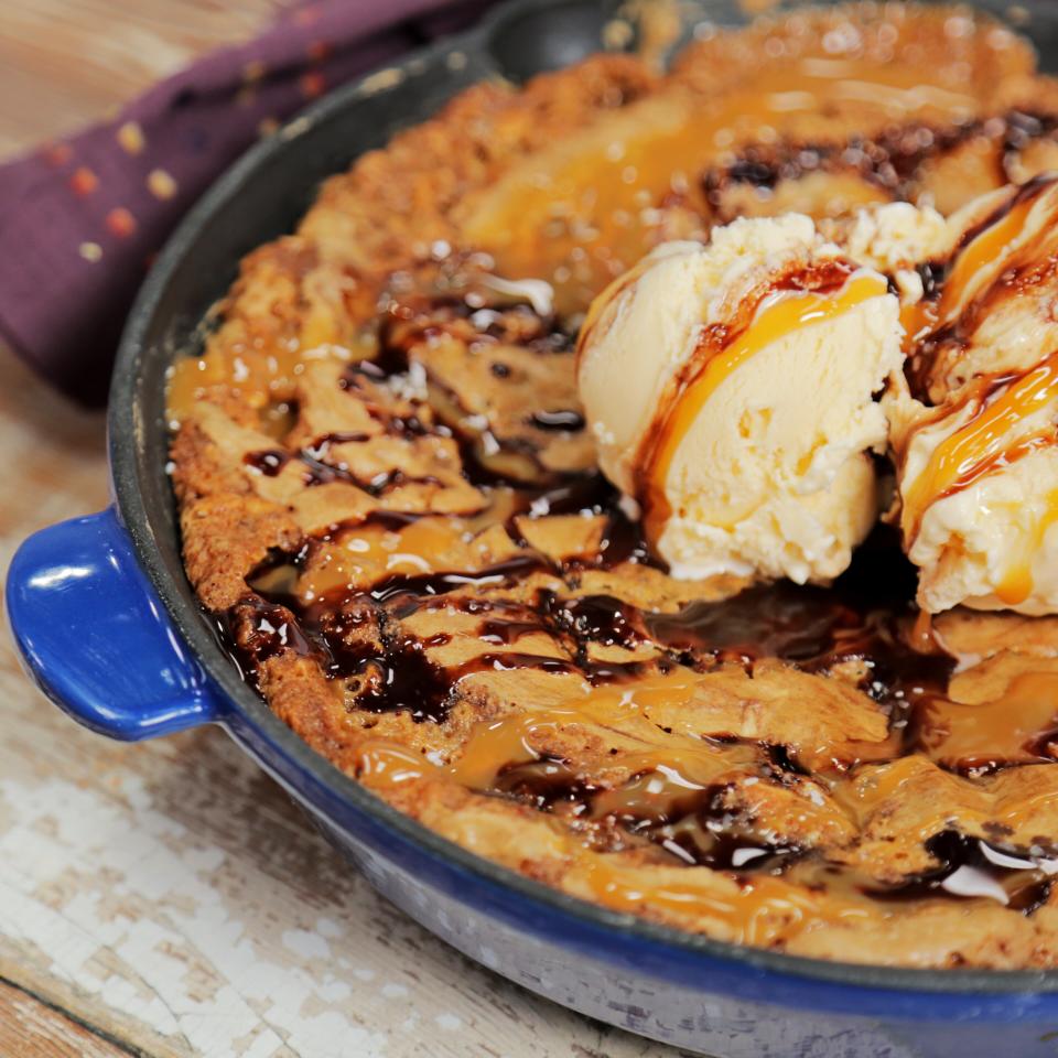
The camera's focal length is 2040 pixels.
The distance between the lens and the vanilla ice cream scoop seen at (743, 399) is 14.7 inches.
Between the blue skillet handle seen at (101, 633) and the vanilla ice cream scoop seen at (743, 399), the distance is 4.8 inches.
Relative to the camera, the blue skillet handle seen at (101, 633) sits at a depth of 13.7 inches.
Of the point at (806, 31) and the point at (757, 722), the camera is farther from the point at (806, 31).
The distance separating the point at (824, 333) and the point at (806, 31) is roughly 6.8 inches.
From the viewpoint of this photo, the point at (948, 628) is 14.9 inches away.
The camera sees the point at (824, 333) at a depth of 14.5 inches.
